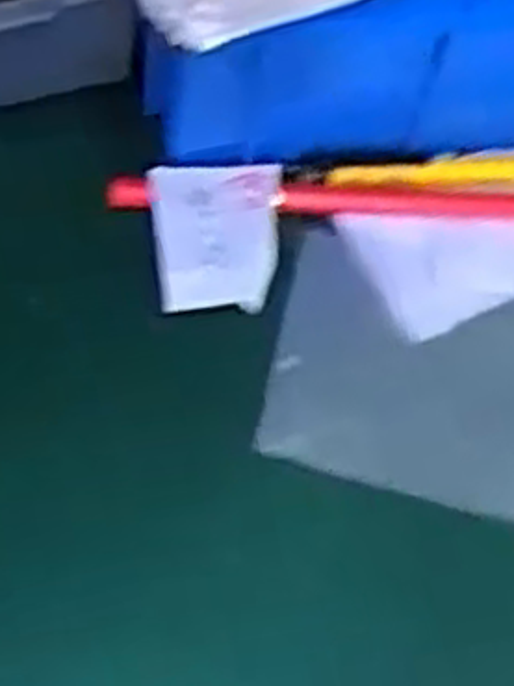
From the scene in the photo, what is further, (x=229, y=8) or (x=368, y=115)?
(x=368, y=115)

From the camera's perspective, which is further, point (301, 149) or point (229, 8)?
point (301, 149)

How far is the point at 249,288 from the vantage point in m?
0.402

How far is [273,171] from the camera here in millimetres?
421

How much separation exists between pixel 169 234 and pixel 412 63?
9.1 cm

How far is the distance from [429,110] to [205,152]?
0.072 metres

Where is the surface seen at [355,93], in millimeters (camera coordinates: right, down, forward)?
(30, -76, 394)

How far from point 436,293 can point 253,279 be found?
59mm

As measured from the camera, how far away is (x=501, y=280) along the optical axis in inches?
16.51

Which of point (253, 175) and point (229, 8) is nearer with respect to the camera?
point (229, 8)

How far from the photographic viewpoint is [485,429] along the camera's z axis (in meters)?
0.395

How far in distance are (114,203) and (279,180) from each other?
54mm

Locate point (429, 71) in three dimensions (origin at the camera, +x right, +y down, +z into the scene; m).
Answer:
(0.052, -0.082, 0.390)

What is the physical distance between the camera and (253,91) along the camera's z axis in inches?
15.26

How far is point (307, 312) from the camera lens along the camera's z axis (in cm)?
40.4

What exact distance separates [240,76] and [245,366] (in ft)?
0.283

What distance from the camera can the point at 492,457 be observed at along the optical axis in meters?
0.390

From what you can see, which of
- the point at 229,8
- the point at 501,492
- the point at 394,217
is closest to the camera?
the point at 229,8

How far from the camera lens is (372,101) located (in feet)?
1.309

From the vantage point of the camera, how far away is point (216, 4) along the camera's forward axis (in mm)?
332

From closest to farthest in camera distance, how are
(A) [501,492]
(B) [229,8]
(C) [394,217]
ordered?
(B) [229,8] < (A) [501,492] < (C) [394,217]

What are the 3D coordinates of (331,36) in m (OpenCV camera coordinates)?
(0.021, -0.086, 0.361)

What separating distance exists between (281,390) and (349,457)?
28 mm
